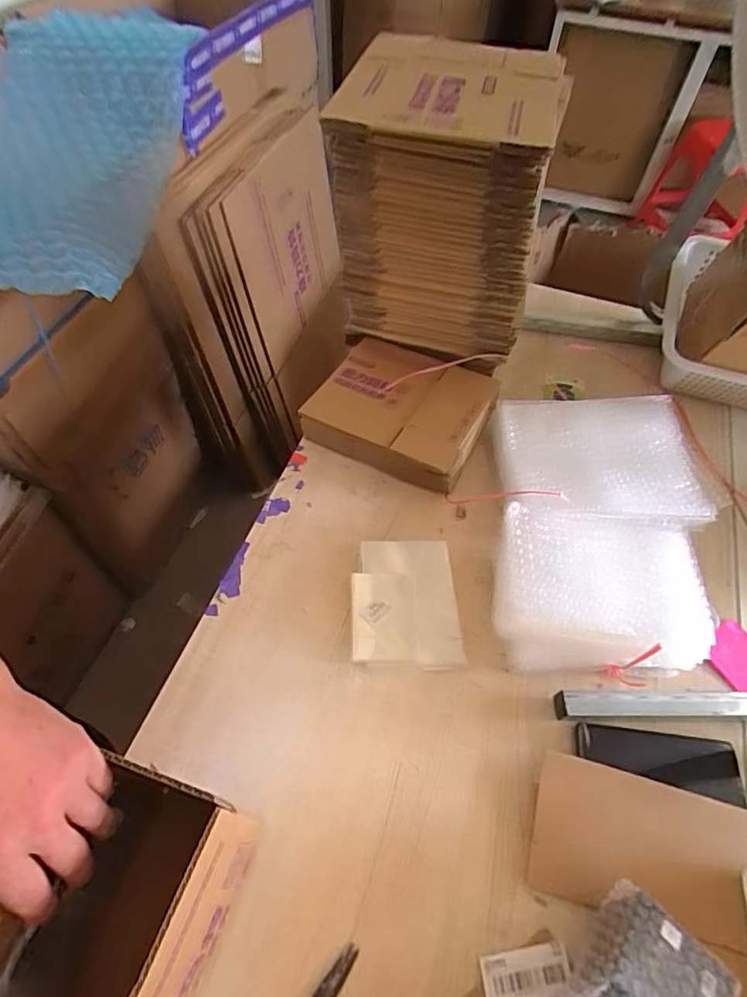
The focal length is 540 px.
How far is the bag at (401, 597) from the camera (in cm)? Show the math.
Opposite edges: (421, 541), (421, 668)
Real span ≈ 14.8 cm
Apparent span = 668 − 541 = 127 px
Distance = focal length × real span / apparent span = 540 × 14.8 / 127 = 62.9 cm
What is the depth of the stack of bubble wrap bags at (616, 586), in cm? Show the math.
Opposite edges: (491, 612), (713, 613)
Real span ≈ 24.7 cm
Apparent span = √((713 − 491)² + (613 − 612)²) = 222 px
Distance = focal length × real span / apparent span = 540 × 24.7 / 222 = 60.1 cm
